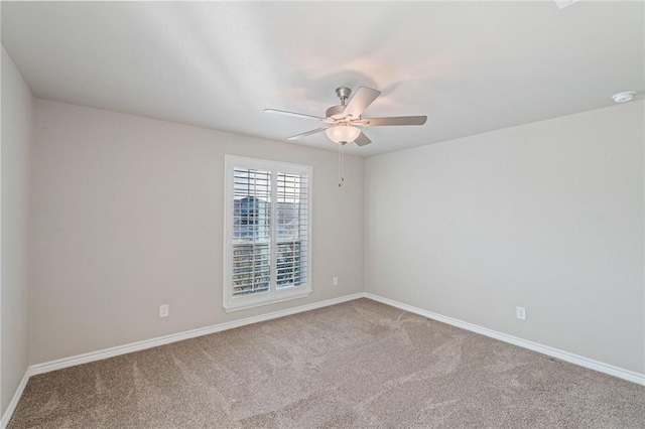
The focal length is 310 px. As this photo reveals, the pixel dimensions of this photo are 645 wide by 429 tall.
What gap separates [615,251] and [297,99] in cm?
317

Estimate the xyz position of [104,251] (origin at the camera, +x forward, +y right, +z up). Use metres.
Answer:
(3.00, -2.13, -0.36)

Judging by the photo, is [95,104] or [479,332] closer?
[95,104]

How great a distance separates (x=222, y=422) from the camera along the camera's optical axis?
2.08m

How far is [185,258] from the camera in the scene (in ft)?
11.4

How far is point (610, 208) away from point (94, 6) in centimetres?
411

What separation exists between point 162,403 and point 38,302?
151 cm

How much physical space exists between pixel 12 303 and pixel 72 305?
693 millimetres

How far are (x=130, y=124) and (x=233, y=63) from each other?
1.72 meters

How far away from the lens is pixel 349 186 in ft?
16.6

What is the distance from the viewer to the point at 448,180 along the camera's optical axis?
4.09 m

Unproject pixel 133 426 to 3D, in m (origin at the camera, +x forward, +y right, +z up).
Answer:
(2.04, -1.25, -1.41)

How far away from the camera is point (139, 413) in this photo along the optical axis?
2.17 meters

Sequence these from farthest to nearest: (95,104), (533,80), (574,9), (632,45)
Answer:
1. (95,104)
2. (533,80)
3. (632,45)
4. (574,9)

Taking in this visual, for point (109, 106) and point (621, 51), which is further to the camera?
point (109, 106)

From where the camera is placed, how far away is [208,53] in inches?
76.6

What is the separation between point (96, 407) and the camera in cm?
223

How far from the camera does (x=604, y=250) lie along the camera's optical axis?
9.36 ft

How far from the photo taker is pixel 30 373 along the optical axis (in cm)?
263

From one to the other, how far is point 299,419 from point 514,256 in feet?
9.29

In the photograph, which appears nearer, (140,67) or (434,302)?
(140,67)

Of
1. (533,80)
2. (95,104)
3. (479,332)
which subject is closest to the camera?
(533,80)

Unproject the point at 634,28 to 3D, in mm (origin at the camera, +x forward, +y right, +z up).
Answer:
(1672, 1696, 1011)
